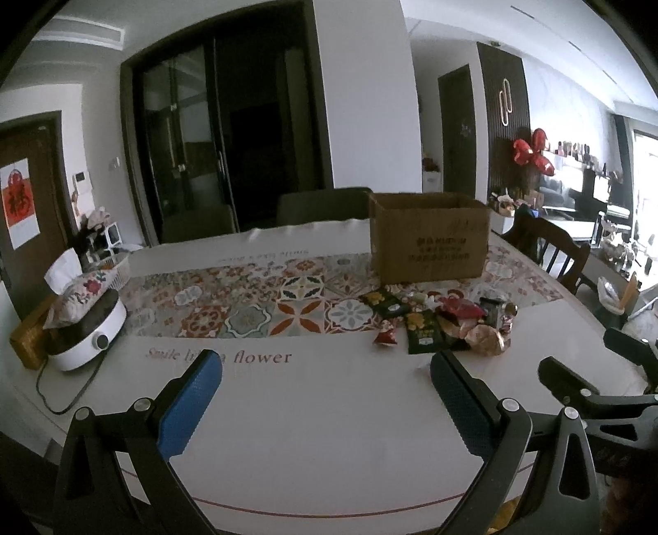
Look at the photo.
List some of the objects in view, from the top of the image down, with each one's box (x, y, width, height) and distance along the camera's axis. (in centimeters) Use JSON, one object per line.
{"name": "dark wooden chair", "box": [276, 187, 95, 39], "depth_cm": 91.0}
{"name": "cardboard box", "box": [370, 193, 119, 91], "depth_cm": 43.6}
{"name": "dark wooden chair", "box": [161, 205, 75, 38], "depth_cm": 92.6}
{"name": "white plastic basket", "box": [86, 252, 44, 39], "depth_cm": 62.4}
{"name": "green snack packet", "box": [359, 288, 52, 31], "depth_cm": 41.9}
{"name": "red snack packet", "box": [439, 297, 48, 22], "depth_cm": 36.5}
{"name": "green snack packet", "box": [405, 310, 43, 44], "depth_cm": 34.1}
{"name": "red snack packet", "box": [373, 320, 25, 27], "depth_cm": 34.2}

